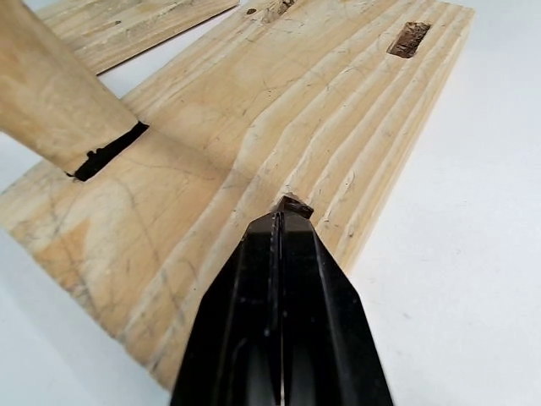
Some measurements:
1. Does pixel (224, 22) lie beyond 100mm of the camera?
Yes.
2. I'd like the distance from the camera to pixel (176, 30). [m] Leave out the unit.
0.196
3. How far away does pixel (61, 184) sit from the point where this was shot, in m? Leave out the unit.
0.111
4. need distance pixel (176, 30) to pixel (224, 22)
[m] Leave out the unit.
0.042
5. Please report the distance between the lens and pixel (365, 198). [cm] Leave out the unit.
11.5
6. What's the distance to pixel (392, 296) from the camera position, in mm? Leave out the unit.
106
